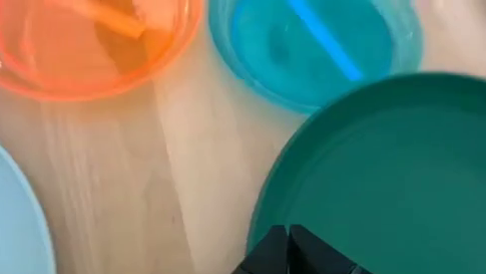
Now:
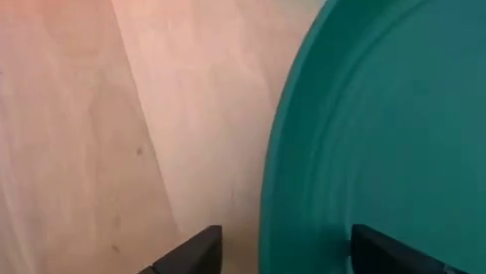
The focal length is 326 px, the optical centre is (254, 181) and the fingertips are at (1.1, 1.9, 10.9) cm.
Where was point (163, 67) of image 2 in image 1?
[191, 168]
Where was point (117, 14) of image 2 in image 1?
[165, 134]
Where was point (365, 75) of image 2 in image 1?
[312, 182]
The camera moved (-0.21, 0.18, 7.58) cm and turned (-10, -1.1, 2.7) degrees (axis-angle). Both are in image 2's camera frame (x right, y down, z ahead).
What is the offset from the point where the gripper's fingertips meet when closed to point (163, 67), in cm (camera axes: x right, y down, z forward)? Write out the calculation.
Same point in image 1: (191, 168)
Lens distortion: small
With the camera's turn undone = (191, 168) rotated by (10, 1.1, -2.7) degrees = (194, 113)
Shift in y = 113 − 67 = 46 px
Pixels from centre = 113 − 181 = -68 px
Depth = (focal length × move down − pixels from centre × move ahead) / shift = (326 × 0.18 − (-68) × 7.58) / 46 = (58.68 − (-515.44)) / 46 = 574.12 / 46 = 12.5 cm
Right of the camera = (x − centre x) × depth / focal length = (163 − 254) × 12.5 / 326 = -3.5 cm
Down from the camera = (y − centre y) × depth / focal length = (67 − 181) × 12.5 / 326 = -4.4 cm
Offset = (right, down, depth) − fingertips = (-3.5, -4.4, 12.5) − (1.1, 1.9, 10.9) = (-4.6, -6.3, 1.6) cm
Between the fingers? no
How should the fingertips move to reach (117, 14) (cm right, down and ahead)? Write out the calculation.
Same point in image 1: (165, 134)
Lens distortion: small
With the camera's turn undone = (165, 134) rotated by (10, 1.1, -2.7) degrees = (165, 79)
Shift in y = 79 − 14 = 65 px
Pixels from centre = 79 − 181 = -102 px
Depth = (focal length × move down − pixels from centre × move ahead) / shift = (326 × 0.18 − (-102) × 7.58) / 65 = (58.68 − (-773.16)) / 65 = 831.84 / 65 = 12.8 cm
Right of the camera = (x − centre x) × depth / focal length = (117 − 254) × 12.8 / 326 = -5.4 cm
Down from the camera = (y − centre y) × depth / focal length = (14 − 181) × 12.8 / 326 = -6.6 cm
Offset = (right, down, depth) − fingertips = (-5.4, -6.6, 12.8) − (1.1, 1.9, 10.9) = (-6.5, -8.5, 1.9) cm
Between the fingers? no
